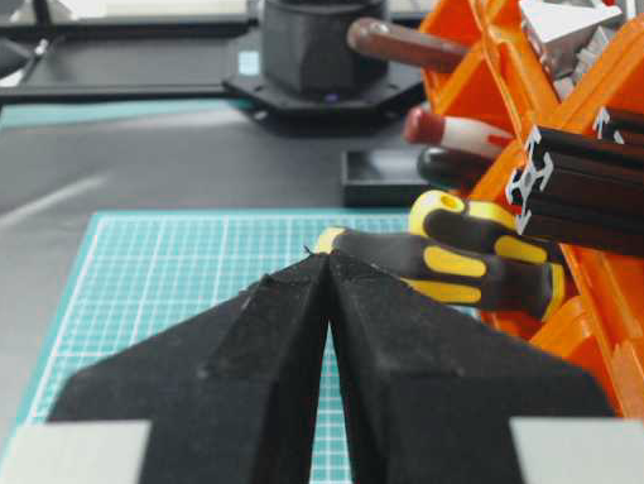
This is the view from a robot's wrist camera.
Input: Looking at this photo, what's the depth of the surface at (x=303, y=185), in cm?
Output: 61.2 centimetres
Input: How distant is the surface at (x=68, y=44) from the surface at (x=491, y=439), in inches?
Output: 31.3 inches
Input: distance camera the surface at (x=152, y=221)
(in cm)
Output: 57.8 centimetres
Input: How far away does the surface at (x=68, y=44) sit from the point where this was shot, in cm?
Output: 79.7 centimetres
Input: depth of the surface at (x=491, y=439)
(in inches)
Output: 3.0 inches
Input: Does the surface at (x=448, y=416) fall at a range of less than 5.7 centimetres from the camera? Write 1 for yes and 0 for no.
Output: 0
